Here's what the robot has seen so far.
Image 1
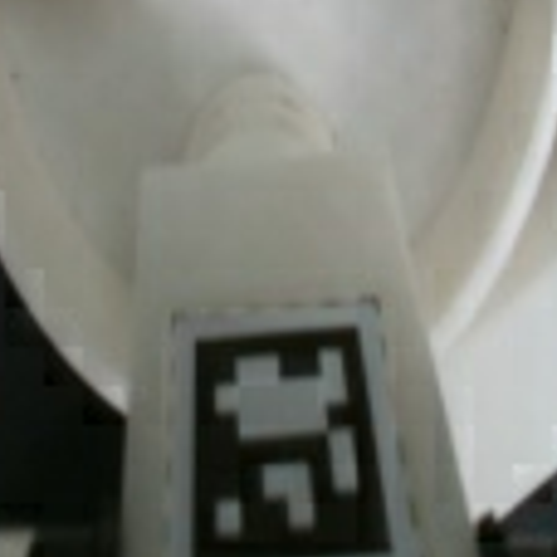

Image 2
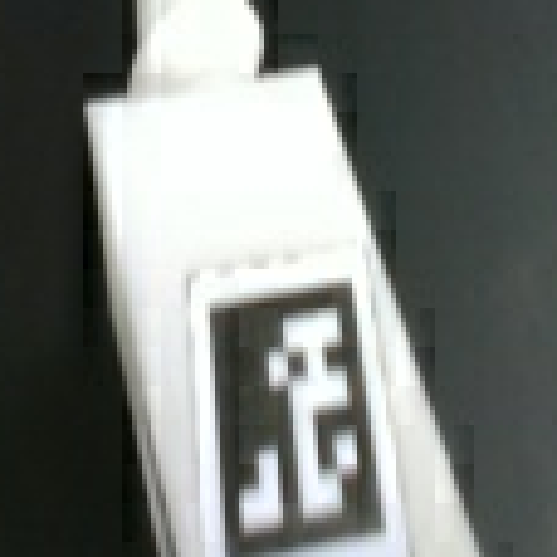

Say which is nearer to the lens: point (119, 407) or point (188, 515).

That would be point (188, 515).

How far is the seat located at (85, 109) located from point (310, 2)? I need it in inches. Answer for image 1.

I get 1.7 in.

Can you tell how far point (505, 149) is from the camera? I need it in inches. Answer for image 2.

That's 6.3 in.

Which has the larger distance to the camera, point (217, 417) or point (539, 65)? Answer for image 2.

That would be point (539, 65).

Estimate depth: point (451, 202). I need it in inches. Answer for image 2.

Around 6.1 in.

